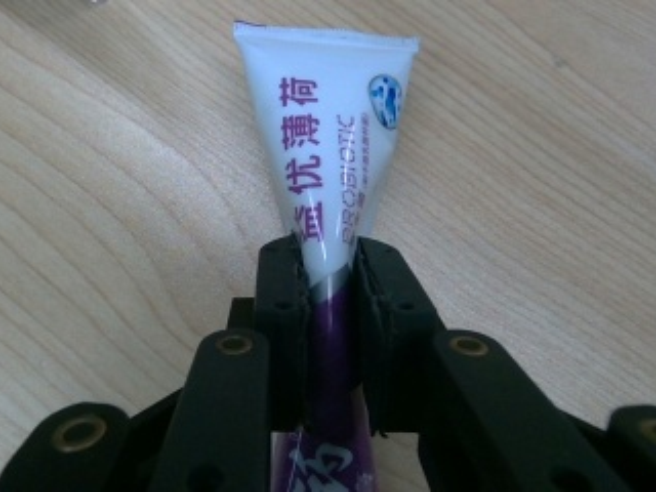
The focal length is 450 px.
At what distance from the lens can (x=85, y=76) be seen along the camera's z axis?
0.127 metres

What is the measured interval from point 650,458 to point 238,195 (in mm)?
102

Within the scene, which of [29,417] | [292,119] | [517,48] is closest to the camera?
[292,119]

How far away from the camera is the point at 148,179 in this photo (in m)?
0.124

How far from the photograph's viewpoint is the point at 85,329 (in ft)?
0.386

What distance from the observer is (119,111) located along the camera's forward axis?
0.414 ft

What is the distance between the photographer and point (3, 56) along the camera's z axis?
127 millimetres

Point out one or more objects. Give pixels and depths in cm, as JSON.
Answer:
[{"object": "white-and-purple tube", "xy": [329, 154], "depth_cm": 8.8}]

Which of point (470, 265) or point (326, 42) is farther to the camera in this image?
point (470, 265)

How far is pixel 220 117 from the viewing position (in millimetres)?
127

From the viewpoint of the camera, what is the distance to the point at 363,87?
90 millimetres

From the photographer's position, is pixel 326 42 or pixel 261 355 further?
pixel 326 42

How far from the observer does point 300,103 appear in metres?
0.088

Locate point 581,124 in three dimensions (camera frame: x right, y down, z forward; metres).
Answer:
(0.071, -0.035, 0.132)

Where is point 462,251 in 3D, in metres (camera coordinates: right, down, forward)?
(0.036, 0.001, 0.126)

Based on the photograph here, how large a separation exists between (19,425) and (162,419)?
0.261 feet

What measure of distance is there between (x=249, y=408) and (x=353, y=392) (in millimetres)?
38

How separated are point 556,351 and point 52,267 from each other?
0.460ft
